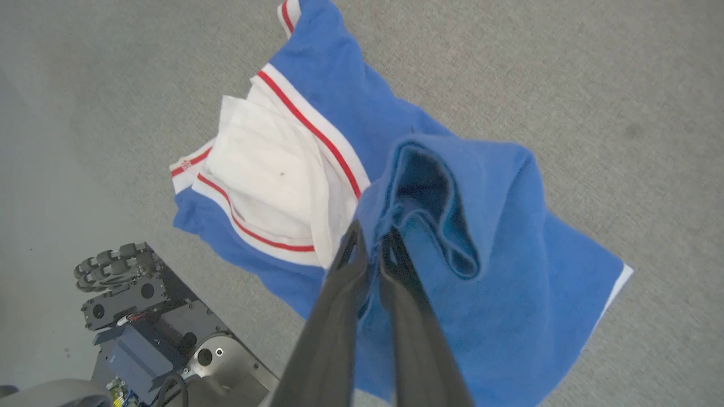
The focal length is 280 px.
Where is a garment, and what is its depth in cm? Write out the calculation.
Location: (323, 146)
Edges: (229, 97), (581, 349)
Apparent size = √((581 - 229)² + (349 - 97)²) = 433 px
Physical size ≈ 27.0 cm
Distance = focal length · physical size / apparent size = 280 · 27.0 / 433 = 17.5 cm
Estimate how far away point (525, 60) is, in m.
0.192
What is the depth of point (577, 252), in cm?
16.9
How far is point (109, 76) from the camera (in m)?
0.247
